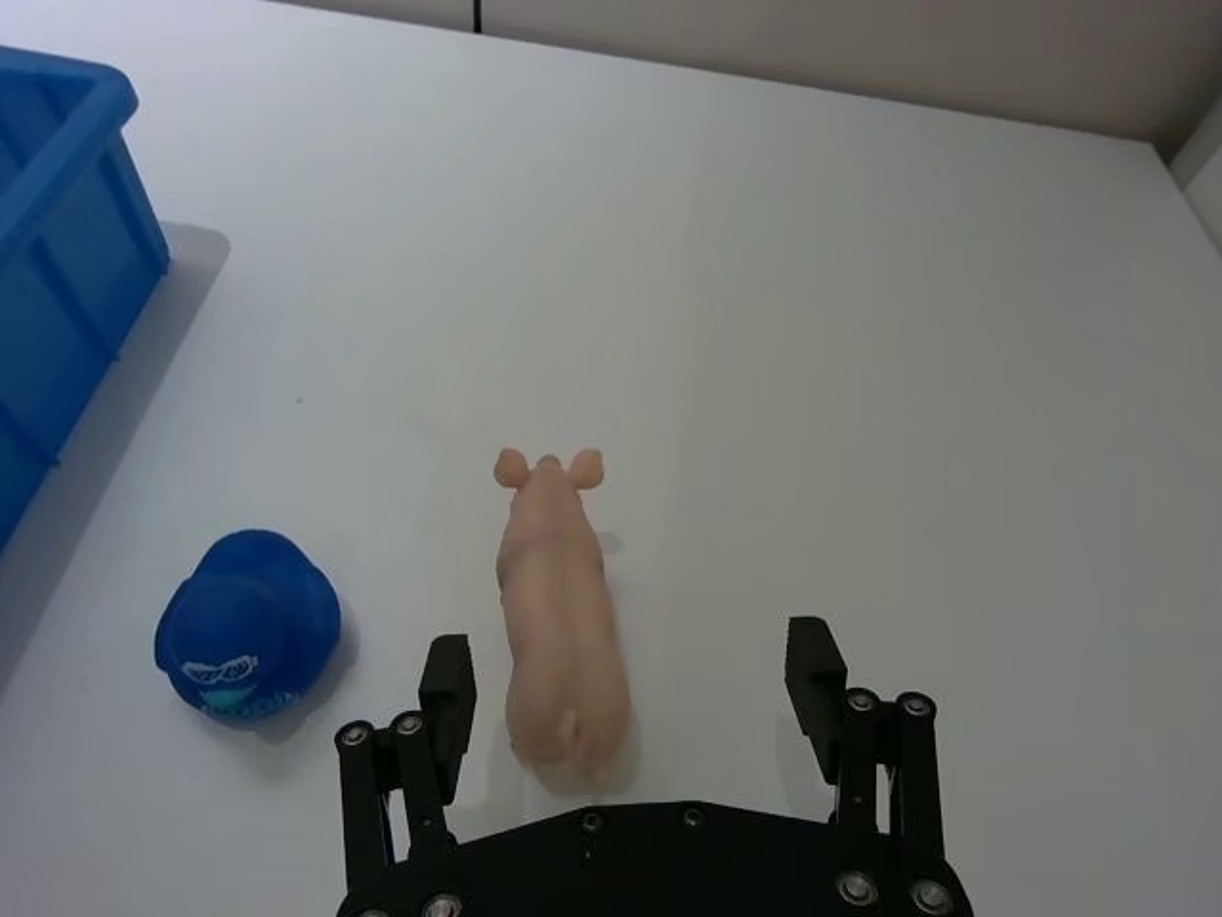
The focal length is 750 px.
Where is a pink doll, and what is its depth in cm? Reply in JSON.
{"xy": [556, 610], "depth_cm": 18.3}
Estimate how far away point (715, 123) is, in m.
0.413
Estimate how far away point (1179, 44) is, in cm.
41.5
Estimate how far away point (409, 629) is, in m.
0.226
